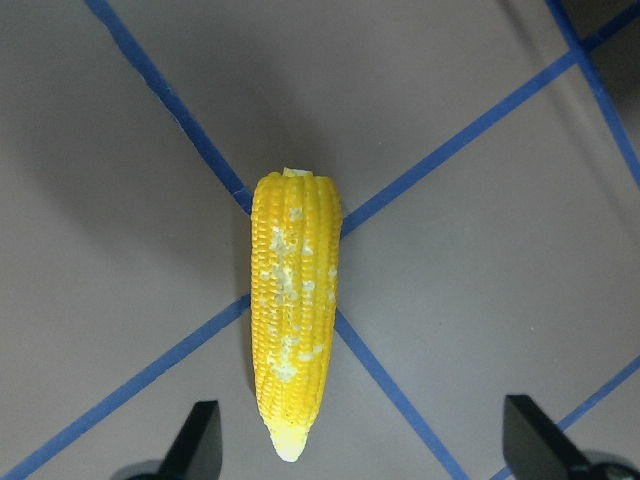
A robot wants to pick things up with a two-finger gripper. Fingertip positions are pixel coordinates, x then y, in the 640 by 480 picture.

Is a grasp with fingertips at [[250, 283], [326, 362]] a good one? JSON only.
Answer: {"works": false, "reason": "slips"}

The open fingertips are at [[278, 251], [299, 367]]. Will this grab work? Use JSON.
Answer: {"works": false, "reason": "too_narrow"}

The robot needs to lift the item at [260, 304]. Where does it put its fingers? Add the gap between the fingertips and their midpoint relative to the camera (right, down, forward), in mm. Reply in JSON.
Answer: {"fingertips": [[230, 325], [346, 322]], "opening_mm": 70, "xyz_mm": [-20, 50, 279]}

